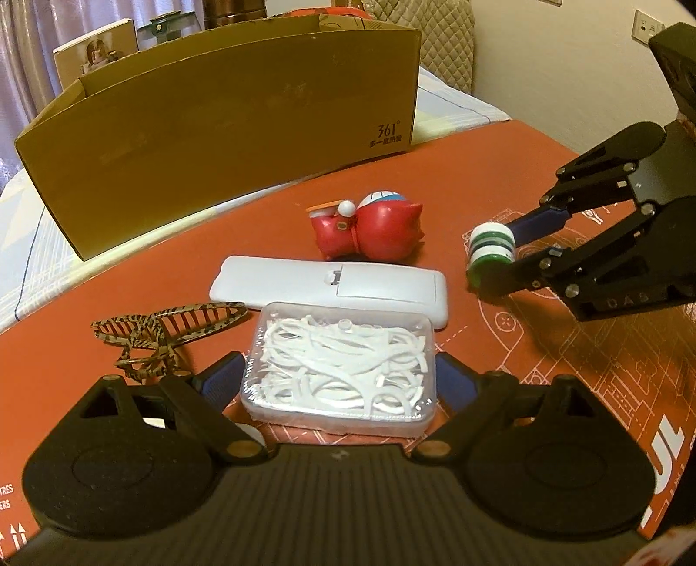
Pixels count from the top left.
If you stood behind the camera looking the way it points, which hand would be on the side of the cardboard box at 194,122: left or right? left
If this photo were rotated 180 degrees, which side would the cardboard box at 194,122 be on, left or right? right
